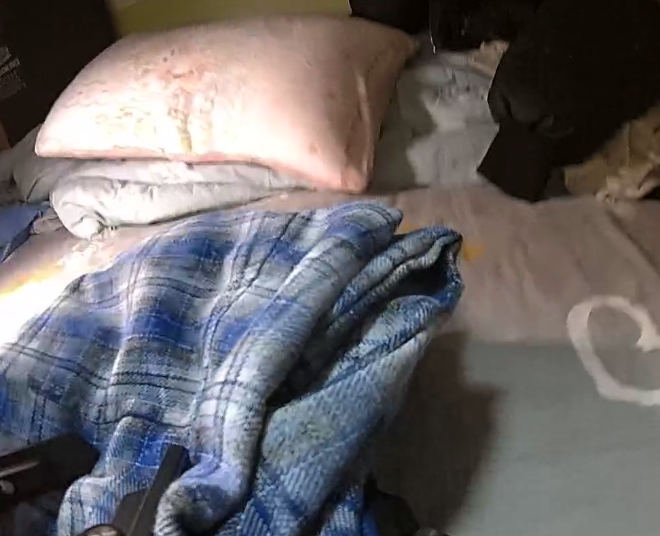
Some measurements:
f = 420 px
From the viewpoint of this photo, the spot at (508, 378) is 8.2 in away.
distance from the spot at (5, 184) to the spot at (508, 378) is roughly 53.4 in
In camera coordinates, the spot at (273, 402) has a depth of 3.9 in.
Between the spot at (91, 298) and the spot at (5, 184), the one lying at greater depth is the spot at (5, 184).
The depth of the spot at (423, 490) is 6.1 in.
The estimated depth of the spot at (399, 532) from the camera is 3.0 in.
